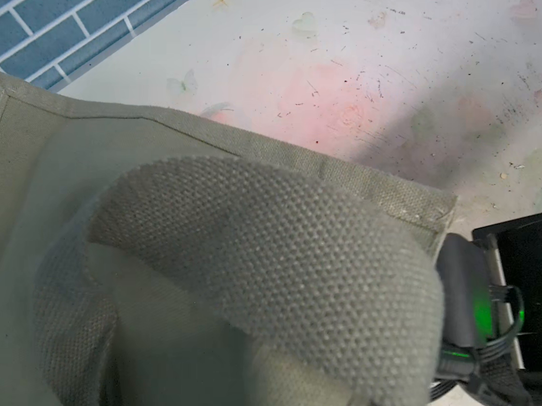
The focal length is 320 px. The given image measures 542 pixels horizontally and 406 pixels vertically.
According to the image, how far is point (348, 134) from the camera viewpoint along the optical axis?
44.2cm

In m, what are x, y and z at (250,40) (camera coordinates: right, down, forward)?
(-0.031, -0.214, 0.508)

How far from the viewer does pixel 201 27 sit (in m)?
0.520

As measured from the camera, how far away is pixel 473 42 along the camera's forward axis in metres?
0.485

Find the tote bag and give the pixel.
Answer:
(12, 347)

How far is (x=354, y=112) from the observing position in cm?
45.4

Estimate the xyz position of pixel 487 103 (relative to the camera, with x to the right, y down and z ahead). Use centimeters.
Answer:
(27.8, -11.5, 44.8)

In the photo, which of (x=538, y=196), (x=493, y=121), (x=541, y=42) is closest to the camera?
(x=538, y=196)

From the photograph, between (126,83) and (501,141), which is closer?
(501,141)

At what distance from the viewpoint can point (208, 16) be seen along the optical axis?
0.526m

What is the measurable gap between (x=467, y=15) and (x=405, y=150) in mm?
220

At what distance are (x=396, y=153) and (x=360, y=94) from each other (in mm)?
92

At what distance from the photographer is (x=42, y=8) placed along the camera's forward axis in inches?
17.91

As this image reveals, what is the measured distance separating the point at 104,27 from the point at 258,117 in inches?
10.79

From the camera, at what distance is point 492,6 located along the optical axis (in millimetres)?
506

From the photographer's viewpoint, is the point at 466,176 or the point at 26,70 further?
the point at 26,70

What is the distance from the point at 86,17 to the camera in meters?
0.495

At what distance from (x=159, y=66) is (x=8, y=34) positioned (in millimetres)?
182
